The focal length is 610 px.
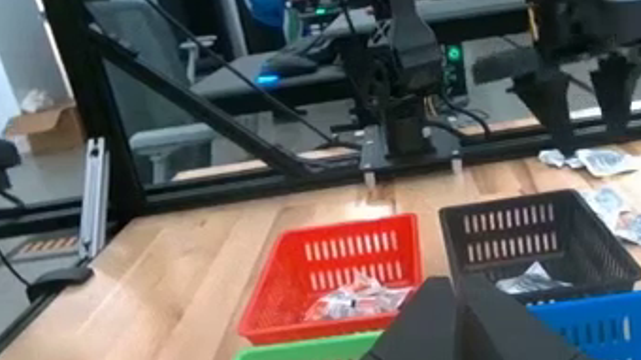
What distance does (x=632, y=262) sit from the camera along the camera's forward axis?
0.355m

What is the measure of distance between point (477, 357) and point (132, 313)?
0.519 meters

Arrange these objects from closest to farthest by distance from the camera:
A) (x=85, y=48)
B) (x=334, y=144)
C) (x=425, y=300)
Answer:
(x=425, y=300) → (x=85, y=48) → (x=334, y=144)

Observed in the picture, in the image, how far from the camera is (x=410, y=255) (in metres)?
0.475

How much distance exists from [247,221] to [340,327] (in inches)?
15.16

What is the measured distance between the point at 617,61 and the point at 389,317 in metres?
0.311

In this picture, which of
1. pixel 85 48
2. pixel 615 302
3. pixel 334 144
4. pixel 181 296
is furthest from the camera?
pixel 334 144

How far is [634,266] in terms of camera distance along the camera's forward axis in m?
0.351

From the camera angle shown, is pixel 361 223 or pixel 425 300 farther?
pixel 361 223

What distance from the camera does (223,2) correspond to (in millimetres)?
2541

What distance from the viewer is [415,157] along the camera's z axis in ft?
2.441

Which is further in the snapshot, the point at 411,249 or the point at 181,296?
the point at 181,296

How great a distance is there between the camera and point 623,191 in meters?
0.580

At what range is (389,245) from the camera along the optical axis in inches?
19.11

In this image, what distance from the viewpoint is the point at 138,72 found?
76.5 centimetres

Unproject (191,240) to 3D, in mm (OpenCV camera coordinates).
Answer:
(-140, 67, 702)

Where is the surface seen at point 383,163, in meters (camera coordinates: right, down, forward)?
(0.078, -0.020, 0.746)

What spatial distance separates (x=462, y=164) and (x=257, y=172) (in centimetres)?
27.2

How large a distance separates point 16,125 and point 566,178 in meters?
4.089

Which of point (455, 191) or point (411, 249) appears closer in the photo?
point (411, 249)

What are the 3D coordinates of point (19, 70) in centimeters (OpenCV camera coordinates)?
(-187.4, -68.6, 414.4)

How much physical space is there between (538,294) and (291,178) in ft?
1.575

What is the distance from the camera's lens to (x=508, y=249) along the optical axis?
485mm
